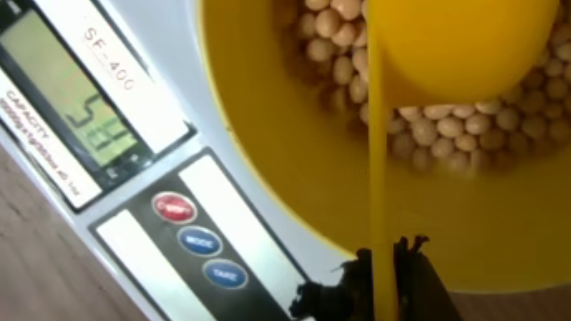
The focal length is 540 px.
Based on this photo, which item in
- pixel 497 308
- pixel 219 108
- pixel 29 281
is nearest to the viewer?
pixel 219 108

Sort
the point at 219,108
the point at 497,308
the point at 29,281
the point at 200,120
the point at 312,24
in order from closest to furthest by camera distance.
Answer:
the point at 219,108 → the point at 312,24 → the point at 200,120 → the point at 497,308 → the point at 29,281

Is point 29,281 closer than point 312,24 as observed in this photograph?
No

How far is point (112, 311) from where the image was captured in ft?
0.746

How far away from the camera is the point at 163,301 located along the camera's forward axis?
0.673 ft

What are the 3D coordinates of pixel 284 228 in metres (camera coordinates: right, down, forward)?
(0.001, 0.022, 0.184)

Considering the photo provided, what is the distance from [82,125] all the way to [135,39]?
36 mm

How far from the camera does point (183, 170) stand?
0.605 feet

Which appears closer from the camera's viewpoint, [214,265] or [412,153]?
[412,153]

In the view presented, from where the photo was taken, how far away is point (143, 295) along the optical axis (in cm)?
20.6

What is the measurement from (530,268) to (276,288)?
98 millimetres

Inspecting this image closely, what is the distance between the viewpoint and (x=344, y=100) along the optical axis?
0.459ft

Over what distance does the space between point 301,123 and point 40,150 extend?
0.105 m

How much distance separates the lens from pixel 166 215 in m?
0.192

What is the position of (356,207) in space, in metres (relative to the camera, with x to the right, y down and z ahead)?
(0.017, 0.011, 0.127)

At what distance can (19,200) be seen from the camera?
8.60 inches

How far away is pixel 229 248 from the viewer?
191 millimetres

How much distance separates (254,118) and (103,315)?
0.144 meters

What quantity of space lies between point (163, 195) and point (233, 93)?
85 mm

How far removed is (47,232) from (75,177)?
0.038m

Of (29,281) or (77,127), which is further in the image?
(29,281)

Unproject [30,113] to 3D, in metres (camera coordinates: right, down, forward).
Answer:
(-0.082, -0.016, 0.190)

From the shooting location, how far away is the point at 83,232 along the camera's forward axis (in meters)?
0.202
